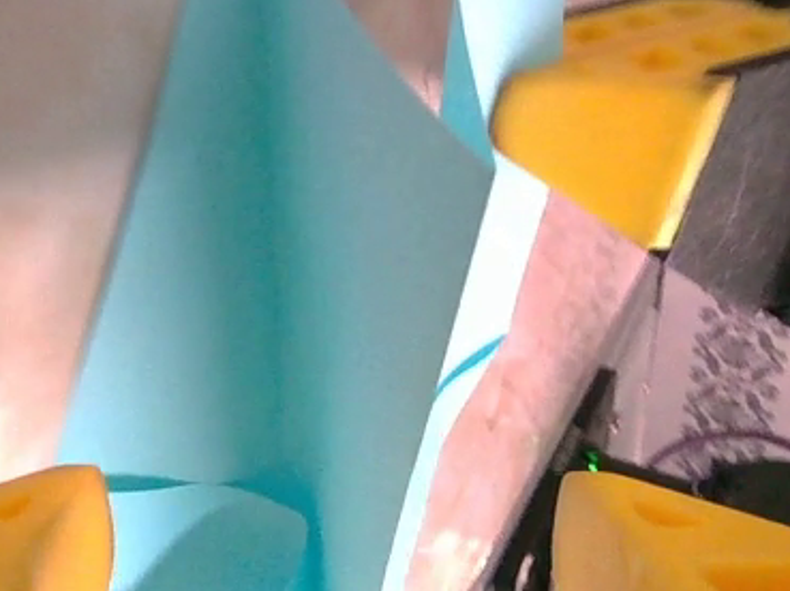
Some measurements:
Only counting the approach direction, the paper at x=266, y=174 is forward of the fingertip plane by 67 mm.
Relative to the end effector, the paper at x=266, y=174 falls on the left.
